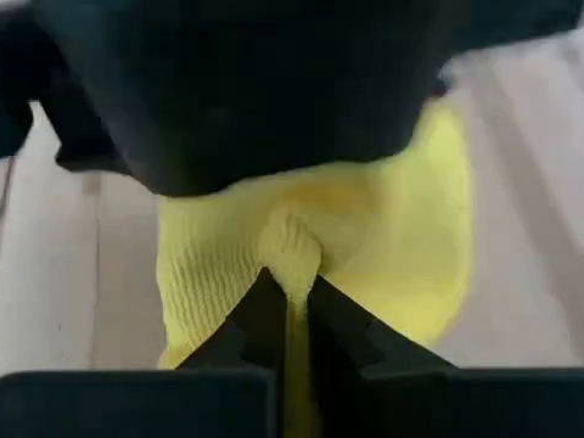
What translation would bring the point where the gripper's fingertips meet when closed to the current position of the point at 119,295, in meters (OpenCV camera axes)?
(-0.072, 0.013, 0.046)

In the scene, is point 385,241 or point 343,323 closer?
point 343,323

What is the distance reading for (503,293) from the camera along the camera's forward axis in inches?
6.85

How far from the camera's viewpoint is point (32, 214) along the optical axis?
0.548 ft

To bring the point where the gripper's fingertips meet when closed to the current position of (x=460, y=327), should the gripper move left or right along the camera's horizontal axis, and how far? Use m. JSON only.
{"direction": "right", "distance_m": 0.068}

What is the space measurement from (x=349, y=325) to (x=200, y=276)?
4.0 centimetres

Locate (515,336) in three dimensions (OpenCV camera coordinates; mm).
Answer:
(90, 47, 166)

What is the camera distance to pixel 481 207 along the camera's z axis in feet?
0.63

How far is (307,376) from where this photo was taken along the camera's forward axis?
8.3 cm

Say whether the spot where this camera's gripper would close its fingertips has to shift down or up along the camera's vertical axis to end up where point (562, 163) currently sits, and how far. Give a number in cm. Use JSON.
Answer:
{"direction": "up", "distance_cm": 4.6}

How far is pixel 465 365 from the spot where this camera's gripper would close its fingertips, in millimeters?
93

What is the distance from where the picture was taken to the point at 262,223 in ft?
0.31

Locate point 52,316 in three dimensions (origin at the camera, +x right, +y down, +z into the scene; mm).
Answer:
(-97, 40, 149)

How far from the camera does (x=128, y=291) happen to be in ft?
0.51

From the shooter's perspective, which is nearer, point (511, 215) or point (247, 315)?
point (247, 315)

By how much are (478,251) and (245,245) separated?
0.13 m

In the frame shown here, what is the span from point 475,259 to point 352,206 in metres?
0.11

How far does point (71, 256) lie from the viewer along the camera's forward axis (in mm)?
161

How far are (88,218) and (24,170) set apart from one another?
0.141 feet

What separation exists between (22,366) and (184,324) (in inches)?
3.77

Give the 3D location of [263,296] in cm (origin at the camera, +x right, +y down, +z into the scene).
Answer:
(-0.6, 1.6, 8.2)

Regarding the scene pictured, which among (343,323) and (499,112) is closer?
(343,323)

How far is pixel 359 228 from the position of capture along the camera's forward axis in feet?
0.32

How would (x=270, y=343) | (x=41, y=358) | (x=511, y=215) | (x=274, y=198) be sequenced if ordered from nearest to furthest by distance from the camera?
(x=270, y=343) → (x=274, y=198) → (x=41, y=358) → (x=511, y=215)

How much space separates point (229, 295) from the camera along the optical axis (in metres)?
0.09

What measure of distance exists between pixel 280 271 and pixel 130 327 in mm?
92

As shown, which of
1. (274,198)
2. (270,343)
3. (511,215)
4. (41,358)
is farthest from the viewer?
(511,215)
